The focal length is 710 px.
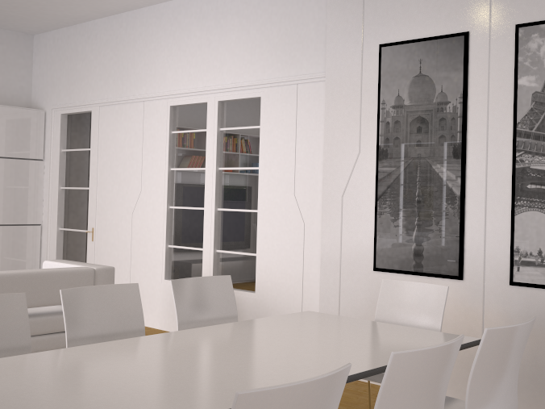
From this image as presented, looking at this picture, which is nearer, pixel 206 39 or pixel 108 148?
pixel 206 39

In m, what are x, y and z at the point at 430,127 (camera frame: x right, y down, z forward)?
(1.17, -0.57, 5.21)

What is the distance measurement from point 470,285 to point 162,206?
3782 mm

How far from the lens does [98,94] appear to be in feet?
28.2

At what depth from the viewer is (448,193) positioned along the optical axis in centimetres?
510

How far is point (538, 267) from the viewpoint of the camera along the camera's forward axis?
4.62m

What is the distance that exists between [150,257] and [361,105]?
3260 mm

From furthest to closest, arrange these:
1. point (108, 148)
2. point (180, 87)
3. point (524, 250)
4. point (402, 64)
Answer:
point (108, 148)
point (180, 87)
point (402, 64)
point (524, 250)

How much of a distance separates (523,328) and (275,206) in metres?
3.74

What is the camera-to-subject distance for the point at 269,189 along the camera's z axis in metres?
6.61

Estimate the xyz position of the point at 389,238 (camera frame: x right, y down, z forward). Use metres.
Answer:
(0.90, 0.26, 5.45)

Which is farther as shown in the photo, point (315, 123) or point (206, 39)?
point (206, 39)

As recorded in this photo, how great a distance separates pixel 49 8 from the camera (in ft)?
27.0

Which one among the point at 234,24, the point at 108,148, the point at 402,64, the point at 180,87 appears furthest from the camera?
the point at 108,148

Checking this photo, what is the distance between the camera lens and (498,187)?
15.9 ft

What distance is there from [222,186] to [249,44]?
141 cm

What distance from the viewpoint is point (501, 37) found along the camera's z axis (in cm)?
484

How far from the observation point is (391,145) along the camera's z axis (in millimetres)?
5456

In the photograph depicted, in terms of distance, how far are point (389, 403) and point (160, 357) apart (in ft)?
3.73

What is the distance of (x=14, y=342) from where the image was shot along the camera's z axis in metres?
3.52

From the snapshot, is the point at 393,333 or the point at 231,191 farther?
the point at 231,191

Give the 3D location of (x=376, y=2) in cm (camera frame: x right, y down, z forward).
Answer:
(82, -161, 559)

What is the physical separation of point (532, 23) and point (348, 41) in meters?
1.58
